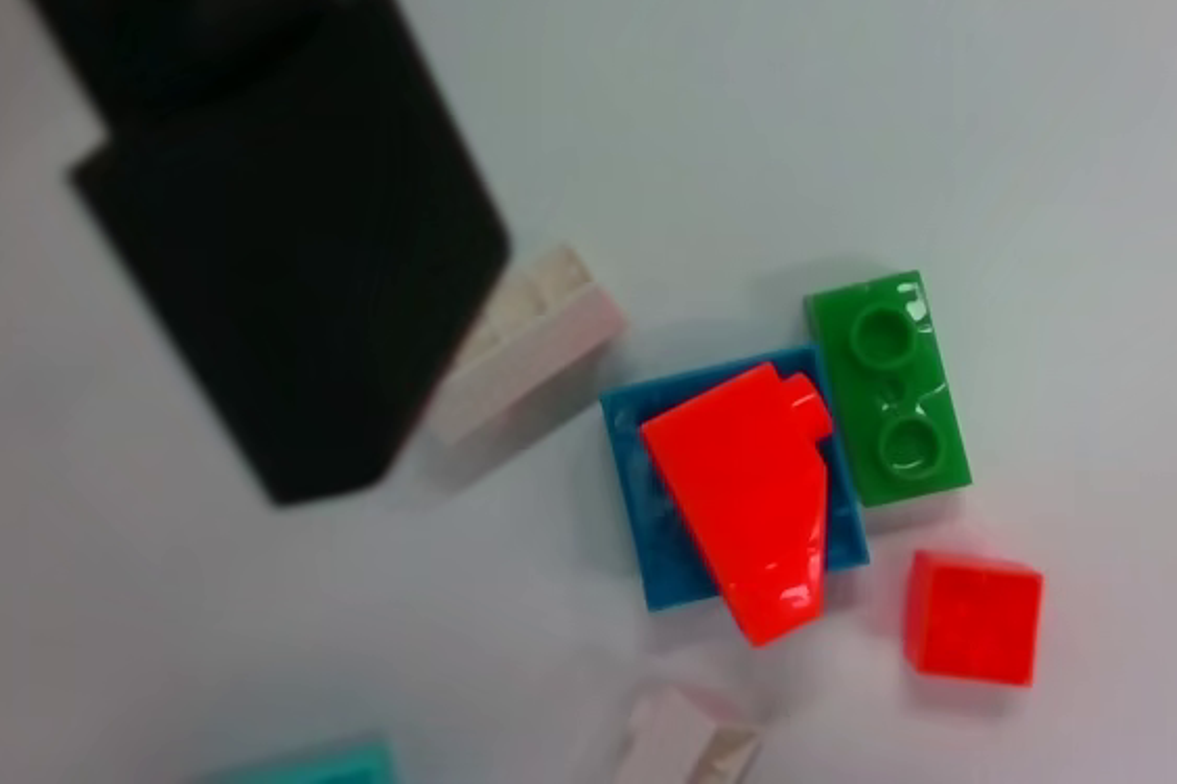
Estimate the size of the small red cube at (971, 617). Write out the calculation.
True size ≈ 1.7 cm
Opposite edges: (965, 679), (978, 559)
Apparent size = sqrt((978 - 965)^2 + (679 - 559)^2) = 121 px
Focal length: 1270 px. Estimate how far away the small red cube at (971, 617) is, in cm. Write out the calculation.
Distance from the camera = focal length * true size / apparent size = 1270 * 1.7 / 121 = 17.8 cm
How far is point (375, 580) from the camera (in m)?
0.193
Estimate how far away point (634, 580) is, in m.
0.191
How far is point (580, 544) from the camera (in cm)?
19.1
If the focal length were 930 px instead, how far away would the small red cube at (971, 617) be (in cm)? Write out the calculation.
Distance from the camera = focal length * true size / apparent size = 930 * 1.7 / 121 = 13.1 cm
